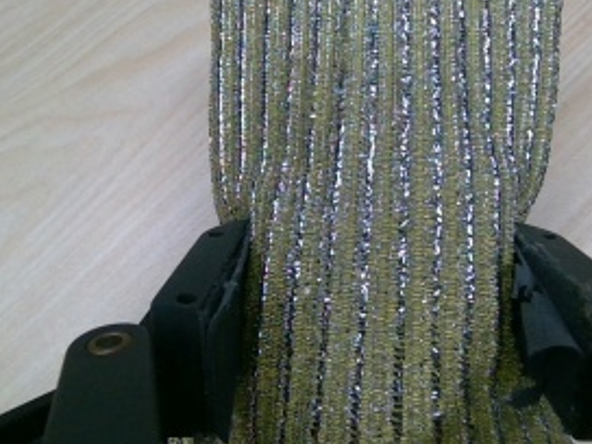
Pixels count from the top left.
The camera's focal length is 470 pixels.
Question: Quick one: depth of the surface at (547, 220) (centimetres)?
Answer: Maybe 14.5cm.

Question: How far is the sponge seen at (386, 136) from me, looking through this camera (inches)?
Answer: Estimated at 3.5in.

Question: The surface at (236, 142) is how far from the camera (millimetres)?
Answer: Roughly 105mm from the viewpoint.

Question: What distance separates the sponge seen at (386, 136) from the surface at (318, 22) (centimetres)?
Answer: Roughly 2.9cm.

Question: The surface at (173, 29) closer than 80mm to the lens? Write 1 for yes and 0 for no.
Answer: 0

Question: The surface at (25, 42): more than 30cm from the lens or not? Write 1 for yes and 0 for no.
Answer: 0

